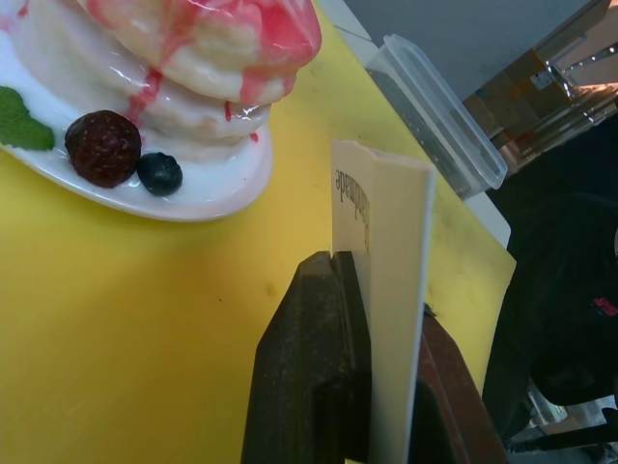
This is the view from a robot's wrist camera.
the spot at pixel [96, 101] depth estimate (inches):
4
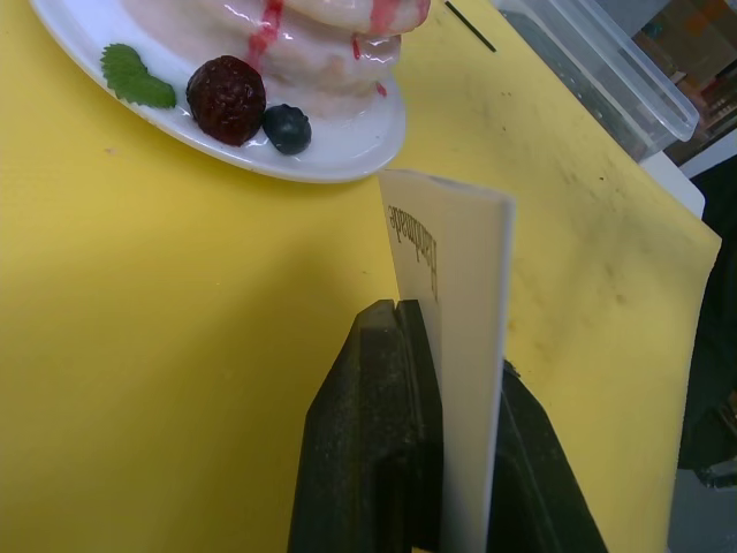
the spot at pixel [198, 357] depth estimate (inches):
4
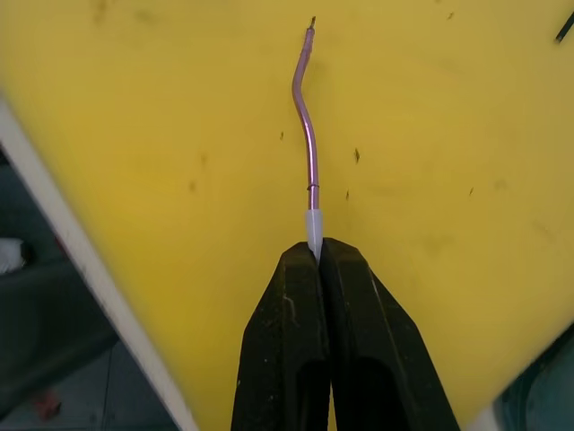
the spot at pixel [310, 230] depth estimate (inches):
4
